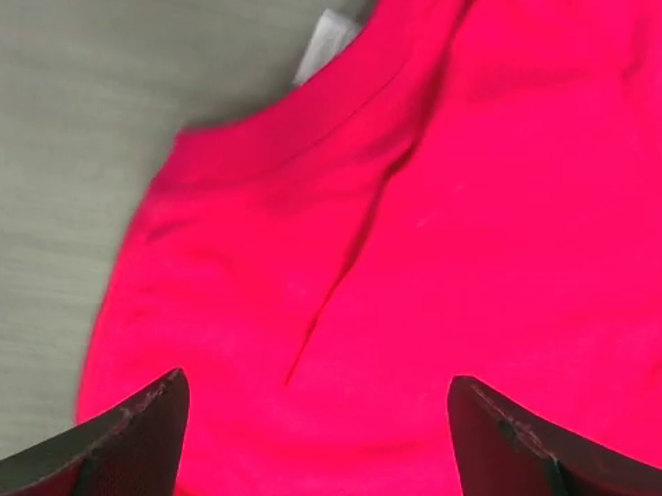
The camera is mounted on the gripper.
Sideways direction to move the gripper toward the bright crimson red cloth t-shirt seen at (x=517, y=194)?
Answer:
Right
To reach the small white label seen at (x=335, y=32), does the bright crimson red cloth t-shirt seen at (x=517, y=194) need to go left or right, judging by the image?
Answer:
Left
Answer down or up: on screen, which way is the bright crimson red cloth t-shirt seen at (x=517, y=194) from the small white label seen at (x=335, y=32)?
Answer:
Down
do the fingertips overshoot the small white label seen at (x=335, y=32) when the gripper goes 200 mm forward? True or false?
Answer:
True
